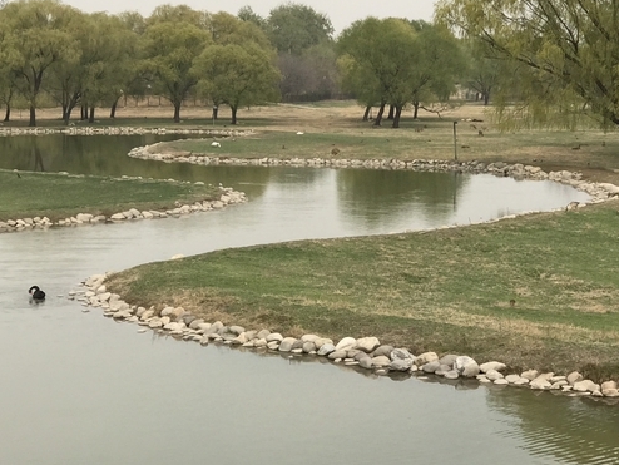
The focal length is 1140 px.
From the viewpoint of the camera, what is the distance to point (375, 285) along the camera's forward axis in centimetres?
2378

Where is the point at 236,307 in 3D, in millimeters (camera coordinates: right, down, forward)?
(-1373, 1405, 21615)

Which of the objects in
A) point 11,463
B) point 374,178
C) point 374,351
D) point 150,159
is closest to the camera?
point 11,463

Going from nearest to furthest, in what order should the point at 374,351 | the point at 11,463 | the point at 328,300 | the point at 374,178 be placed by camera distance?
the point at 11,463
the point at 374,351
the point at 328,300
the point at 374,178

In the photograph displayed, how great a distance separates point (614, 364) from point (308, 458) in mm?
5059

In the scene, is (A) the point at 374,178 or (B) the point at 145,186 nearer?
(B) the point at 145,186

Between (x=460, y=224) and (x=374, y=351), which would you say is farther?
(x=460, y=224)

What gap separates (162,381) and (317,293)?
527 cm

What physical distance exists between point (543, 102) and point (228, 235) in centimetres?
1971

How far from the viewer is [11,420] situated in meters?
16.3

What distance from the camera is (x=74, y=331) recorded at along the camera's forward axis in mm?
21567

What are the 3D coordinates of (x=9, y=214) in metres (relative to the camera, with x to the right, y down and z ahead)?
(-9.49, -0.58, 36.48)

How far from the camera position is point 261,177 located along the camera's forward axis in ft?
178

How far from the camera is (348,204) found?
41806 mm

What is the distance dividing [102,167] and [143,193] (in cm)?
1816

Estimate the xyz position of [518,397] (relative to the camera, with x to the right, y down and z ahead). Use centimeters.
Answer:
(301, 237, 1643)

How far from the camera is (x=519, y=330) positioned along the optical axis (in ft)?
62.2

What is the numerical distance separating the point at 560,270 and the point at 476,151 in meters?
38.7

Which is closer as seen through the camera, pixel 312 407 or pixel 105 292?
pixel 312 407

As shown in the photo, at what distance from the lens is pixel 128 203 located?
39.3 m

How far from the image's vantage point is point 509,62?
4917 cm

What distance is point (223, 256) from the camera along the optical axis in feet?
87.3

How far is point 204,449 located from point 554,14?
1428 inches
